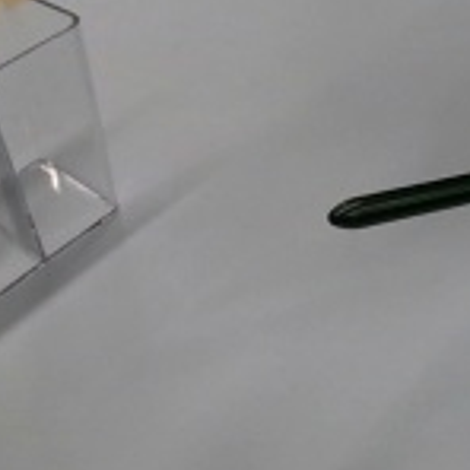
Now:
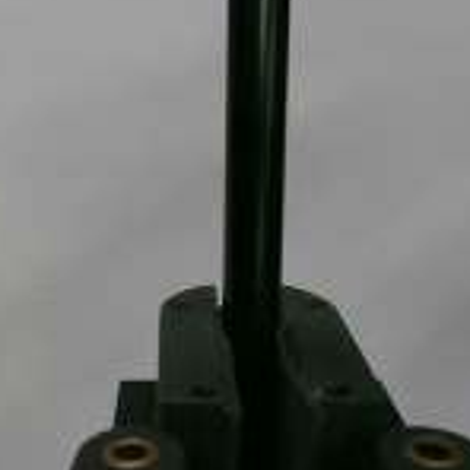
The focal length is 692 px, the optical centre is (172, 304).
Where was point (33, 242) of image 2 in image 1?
[296, 192]
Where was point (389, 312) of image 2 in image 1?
out of view
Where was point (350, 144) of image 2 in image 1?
out of view
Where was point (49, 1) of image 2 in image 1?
[232, 6]
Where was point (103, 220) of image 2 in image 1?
[346, 169]
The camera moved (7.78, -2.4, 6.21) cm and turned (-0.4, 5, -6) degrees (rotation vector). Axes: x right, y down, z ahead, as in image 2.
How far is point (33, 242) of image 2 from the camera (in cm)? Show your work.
In image 1: (296, 192)
Lens distortion: small
Corrected for the turn = (296, 192) rotated by (0.4, -5, 6) degrees = (246, 199)
Parallax in x = 246 - 33 = 213 px
Pixels from centre = 246 - 172 = 74 px
Depth = (focal length * move right - pixels from centre * move ahead) / parallax = (692 * 7.78 - 74 * 6.21) / 213 = (5383.76 - 459.54) / 213 = 4924.22 / 213 = 23.1 cm
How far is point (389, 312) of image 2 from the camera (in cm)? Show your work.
In image 1: out of view, so can't triangulate
Estimated depth ≈ 21.2 cm
